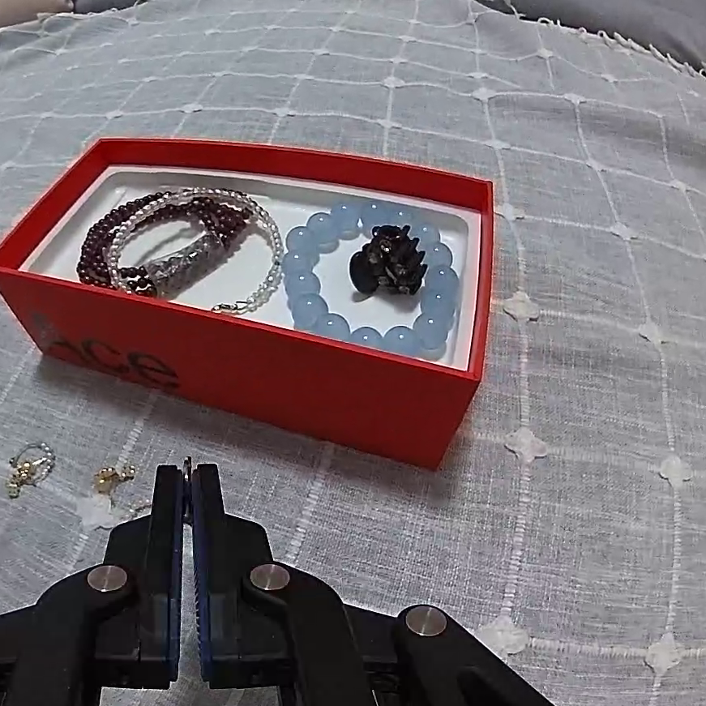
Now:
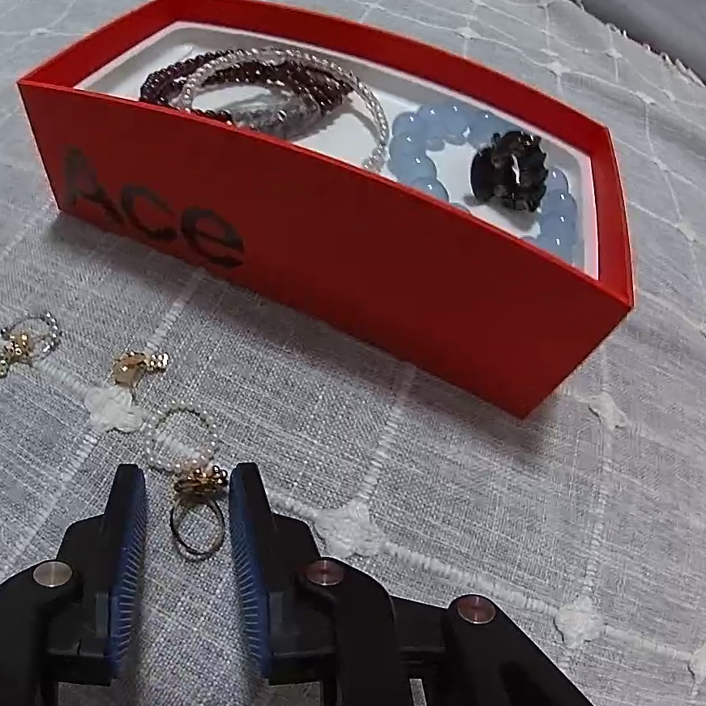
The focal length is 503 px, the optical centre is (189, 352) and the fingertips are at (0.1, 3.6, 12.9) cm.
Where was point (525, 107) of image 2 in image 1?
[412, 185]
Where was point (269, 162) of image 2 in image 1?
[169, 321]
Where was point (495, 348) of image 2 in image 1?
[384, 426]
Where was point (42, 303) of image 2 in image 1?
[38, 434]
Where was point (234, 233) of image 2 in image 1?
[168, 367]
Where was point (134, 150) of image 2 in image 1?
[78, 315]
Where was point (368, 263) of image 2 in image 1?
[265, 379]
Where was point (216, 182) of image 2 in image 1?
[141, 335]
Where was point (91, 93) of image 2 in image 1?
[38, 275]
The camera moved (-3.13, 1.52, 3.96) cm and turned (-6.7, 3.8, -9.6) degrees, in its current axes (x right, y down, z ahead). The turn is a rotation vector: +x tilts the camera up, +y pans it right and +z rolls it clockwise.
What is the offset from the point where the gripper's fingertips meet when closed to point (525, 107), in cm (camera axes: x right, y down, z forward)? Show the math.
Match in image 1: (412, 185)
Lens distortion: too large to triangulate
Estimated depth ≈ 12.9 cm
Right of the camera ≈ 11.6 cm
Down from the camera ≈ -8.4 cm
Offset = (right, down, depth) - fingertips = (11.6, -8.4, 12.9) - (0.1, 3.6, 12.9) = (11.5, -12.0, 0.0) cm
Would closing now pinch that exact spot? no
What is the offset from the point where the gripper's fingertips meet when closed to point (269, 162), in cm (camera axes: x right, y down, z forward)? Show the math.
Match in image 1: (169, 321)
Lens distortion: small
With the camera's turn undone = (169, 321) rotated by (6.7, -3.8, 9.6) degrees = (146, 255)
Shift in x = 146 - 269 = -123 px
Pixels from centre = 146 - 189 = -43 px
Depth = (focal length · move right - pixels from centre · move ahead) / shift = (503 · (-3.13) - (-43) · 3.96) / (-123) = (-1574.39 - (-170.28)) / (-123) = -1404.11 / (-123) = 11.4 cm
Right of the camera ≈ 1.9 cm
Down from the camera ≈ -4.6 cm
Offset = (right, down, depth) - fingertips = (1.9, -4.6, 11.4) - (0.1, 3.6, 12.9) = (1.8, -8.2, -1.5) cm
Would closing now pinch that exact spot? no
